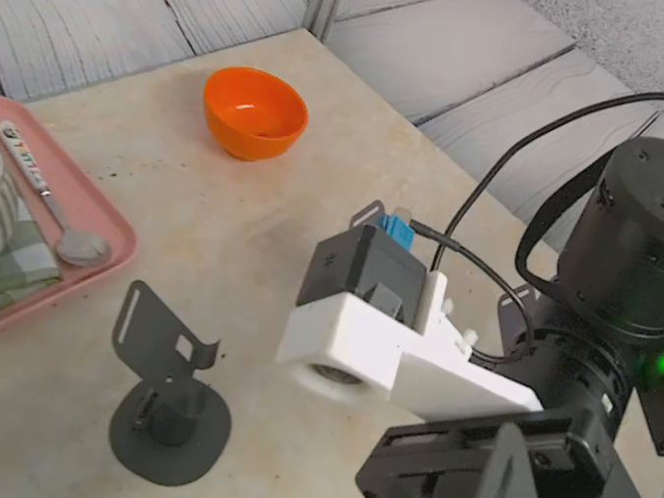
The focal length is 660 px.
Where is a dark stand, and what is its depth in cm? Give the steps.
Position in the image: (168, 431)
Edge pixels: (166, 485), (175, 315)
Size in pixels = sqrt((175 - 166)^2 + (485 - 315)^2) = 170 px
True size ≈ 11.8 cm
Depth = focal length * true size / size in pixels = 660 * 11.8 / 170 = 45.8 cm
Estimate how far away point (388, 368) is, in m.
0.204
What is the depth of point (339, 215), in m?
0.736
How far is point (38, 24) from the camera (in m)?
0.630
